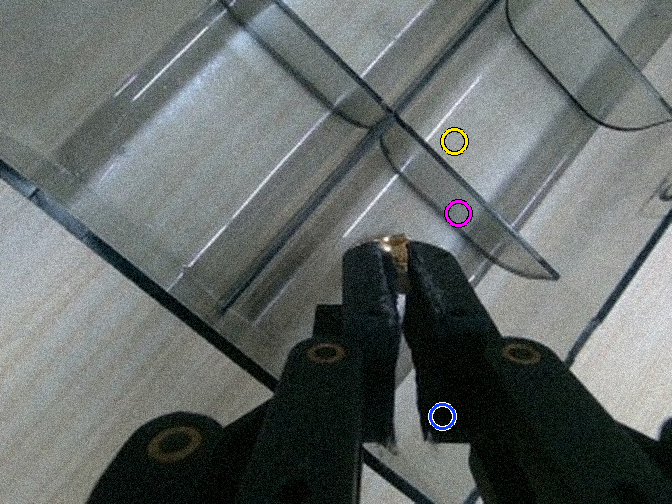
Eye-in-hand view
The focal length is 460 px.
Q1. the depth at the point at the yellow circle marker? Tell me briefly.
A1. Roughly 13.7 cm from the viewpoint.

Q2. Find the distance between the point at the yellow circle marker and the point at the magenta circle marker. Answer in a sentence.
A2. They're about 2.3 cm apart.

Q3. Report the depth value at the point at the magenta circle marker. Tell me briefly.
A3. About 13.1 cm from the camera.

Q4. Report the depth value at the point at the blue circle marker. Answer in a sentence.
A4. The depth is 8.0 cm.

